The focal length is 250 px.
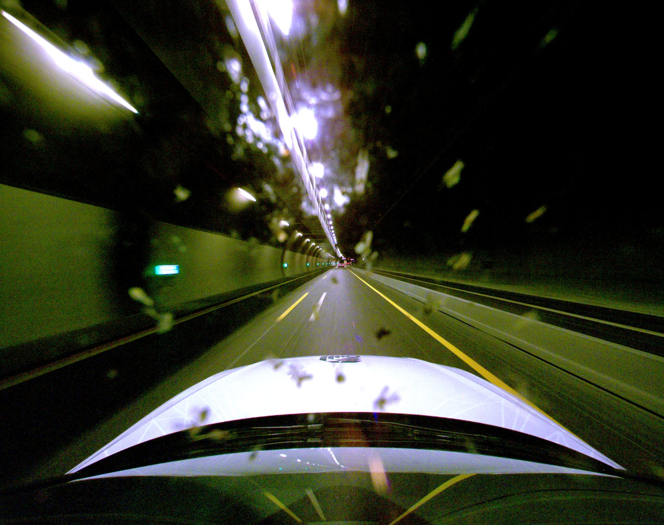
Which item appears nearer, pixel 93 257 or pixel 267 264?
pixel 93 257

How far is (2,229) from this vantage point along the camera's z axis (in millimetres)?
4671

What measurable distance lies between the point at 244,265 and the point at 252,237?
194 centimetres

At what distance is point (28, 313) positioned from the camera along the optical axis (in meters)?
5.00

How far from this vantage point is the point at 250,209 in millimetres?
14474

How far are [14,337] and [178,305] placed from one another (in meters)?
4.51

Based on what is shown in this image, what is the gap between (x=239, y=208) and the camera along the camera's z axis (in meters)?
13.2

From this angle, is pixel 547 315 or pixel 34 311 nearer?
pixel 34 311

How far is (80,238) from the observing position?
6.06 meters

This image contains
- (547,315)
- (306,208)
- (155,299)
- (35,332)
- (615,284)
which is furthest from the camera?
(306,208)

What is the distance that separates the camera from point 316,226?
24.1 metres

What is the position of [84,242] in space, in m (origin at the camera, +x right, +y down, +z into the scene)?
(-6.27, -0.45, 6.17)

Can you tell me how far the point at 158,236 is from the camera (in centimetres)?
861

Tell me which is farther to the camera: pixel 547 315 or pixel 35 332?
pixel 547 315

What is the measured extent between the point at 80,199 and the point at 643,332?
12.7 meters

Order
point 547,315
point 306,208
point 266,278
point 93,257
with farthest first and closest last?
1. point 266,278
2. point 306,208
3. point 547,315
4. point 93,257

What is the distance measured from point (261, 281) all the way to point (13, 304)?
14.7m

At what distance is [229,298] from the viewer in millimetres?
11029

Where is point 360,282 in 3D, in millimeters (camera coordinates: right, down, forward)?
(1837, 1664, 19320)

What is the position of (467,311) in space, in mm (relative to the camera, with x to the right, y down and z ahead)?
(3195, 1224, 6067)

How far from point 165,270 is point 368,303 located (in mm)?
7575

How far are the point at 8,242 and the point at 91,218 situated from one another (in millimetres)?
1638

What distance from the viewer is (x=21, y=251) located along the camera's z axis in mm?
4976
